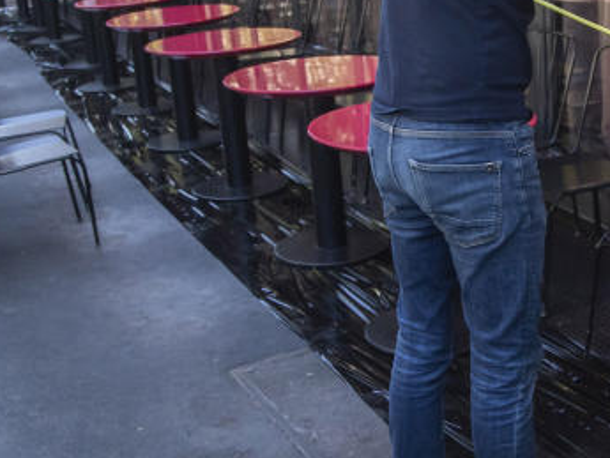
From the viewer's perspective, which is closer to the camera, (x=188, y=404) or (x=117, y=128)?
(x=188, y=404)

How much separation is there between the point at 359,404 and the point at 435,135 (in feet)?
5.73

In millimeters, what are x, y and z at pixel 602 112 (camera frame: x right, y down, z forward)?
(1438, -569, 5087)

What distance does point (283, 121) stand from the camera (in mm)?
6925

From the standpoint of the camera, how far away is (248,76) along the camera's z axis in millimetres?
5249

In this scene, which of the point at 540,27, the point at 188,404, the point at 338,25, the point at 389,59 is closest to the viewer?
the point at 389,59

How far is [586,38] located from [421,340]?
10.3 ft

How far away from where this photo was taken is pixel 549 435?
3376 mm

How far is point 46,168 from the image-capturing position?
24.2ft

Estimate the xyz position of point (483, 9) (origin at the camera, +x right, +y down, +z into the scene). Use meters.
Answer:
(0.35, -0.44, 2.11)

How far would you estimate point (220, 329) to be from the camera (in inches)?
180

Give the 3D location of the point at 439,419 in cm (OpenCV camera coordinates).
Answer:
(33, 47, 262)

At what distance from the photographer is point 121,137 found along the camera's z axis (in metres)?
8.07

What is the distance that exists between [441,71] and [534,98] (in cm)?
347

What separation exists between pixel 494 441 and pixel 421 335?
0.97 feet

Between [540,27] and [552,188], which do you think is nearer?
[552,188]

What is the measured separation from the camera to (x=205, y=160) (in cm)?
717

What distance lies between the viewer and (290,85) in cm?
494

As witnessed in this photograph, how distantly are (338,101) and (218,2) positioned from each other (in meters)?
3.31

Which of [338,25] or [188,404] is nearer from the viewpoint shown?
[188,404]

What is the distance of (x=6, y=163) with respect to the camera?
5511 millimetres

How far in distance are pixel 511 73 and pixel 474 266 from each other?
1.37ft

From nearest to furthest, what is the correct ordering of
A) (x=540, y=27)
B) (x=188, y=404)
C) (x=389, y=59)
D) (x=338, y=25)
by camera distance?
1. (x=389, y=59)
2. (x=188, y=404)
3. (x=540, y=27)
4. (x=338, y=25)
